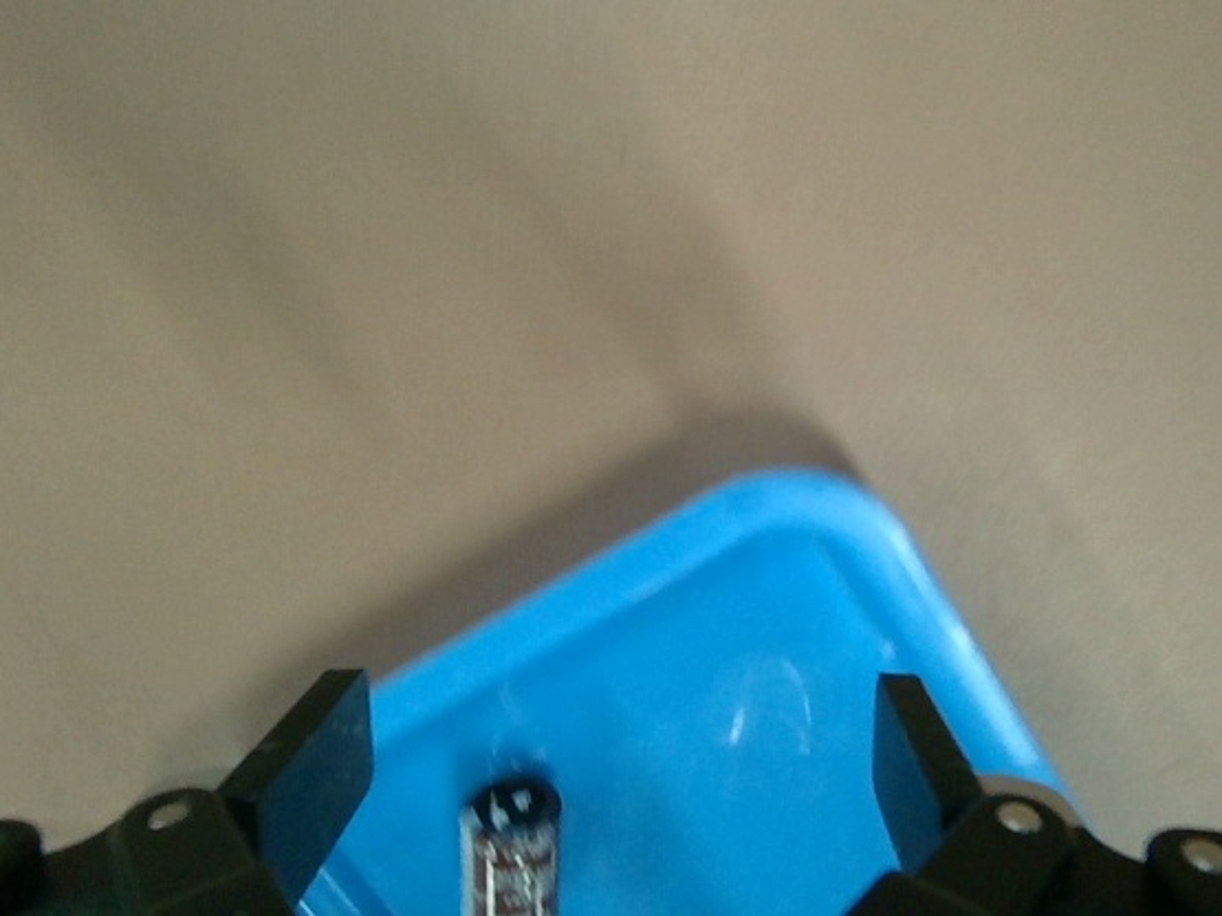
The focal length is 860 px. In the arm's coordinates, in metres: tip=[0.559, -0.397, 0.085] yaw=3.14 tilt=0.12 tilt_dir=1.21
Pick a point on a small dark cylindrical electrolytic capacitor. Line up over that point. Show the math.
Small dark cylindrical electrolytic capacitor: at (507, 851)
Where the gripper would land: (645, 593)
Gap right in the picture ~ -0.044 m
Gap up in the picture ~ -0.085 m
Picture right, in the arm's axes = (cos(yaw), sin(yaw)) = (cos(3.14), sin(3.14)) = (-1.000, 0.002)
Picture up, in the arm's axes = (-sin(yaw), cos(yaw)) = (-0.002, -1.000)
Move = gap right * picture right + gap up * picture up = -0.044 * (-1.000, 0.002) + (-0.085) * (-0.002, -1.000) = (0.044, 0.085) m
Goal = tip + move = (0.559, -0.397) + (0.044, 0.085) = (0.603, -0.312) m
Length of the move = sqrt(0.044**2 + 0.085**2) = 0.096 m
Already lined up (within 0.02 m)? 0.096 >= 0.02, so no
